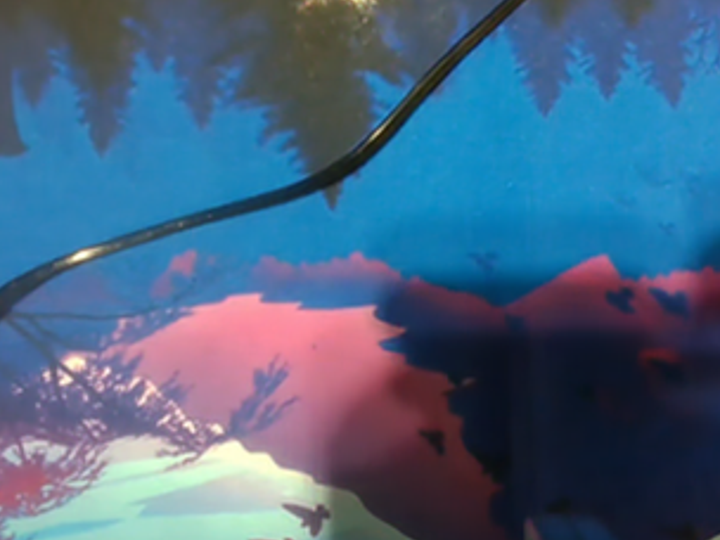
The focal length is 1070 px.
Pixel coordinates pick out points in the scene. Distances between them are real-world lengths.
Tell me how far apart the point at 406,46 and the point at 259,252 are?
0.319 feet

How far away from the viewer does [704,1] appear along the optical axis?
0.401 m

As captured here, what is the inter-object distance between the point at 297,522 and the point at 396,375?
2.91 inches

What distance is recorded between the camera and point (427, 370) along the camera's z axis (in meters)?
0.426

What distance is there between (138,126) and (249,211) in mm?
53

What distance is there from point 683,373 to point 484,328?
0.269 feet

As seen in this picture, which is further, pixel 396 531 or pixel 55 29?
pixel 396 531

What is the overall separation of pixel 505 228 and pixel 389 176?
5.0 cm

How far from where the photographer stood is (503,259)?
418 mm

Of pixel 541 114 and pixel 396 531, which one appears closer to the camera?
pixel 541 114

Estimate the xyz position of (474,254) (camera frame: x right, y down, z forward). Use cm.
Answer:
(4.5, -0.6, 41.8)

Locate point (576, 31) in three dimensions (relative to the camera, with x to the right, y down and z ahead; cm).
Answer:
(8.2, -9.0, 40.4)

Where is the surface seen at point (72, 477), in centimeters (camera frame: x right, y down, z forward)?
(-11.6, 8.4, 43.5)

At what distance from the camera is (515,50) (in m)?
0.405

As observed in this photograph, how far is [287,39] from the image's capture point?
1.333ft

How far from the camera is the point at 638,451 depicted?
0.430 metres

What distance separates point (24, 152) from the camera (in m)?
0.415

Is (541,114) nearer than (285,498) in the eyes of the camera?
Yes

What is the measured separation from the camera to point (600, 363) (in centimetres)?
42.5

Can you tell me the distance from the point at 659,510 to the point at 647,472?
0.017 meters

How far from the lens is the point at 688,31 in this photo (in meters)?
0.403
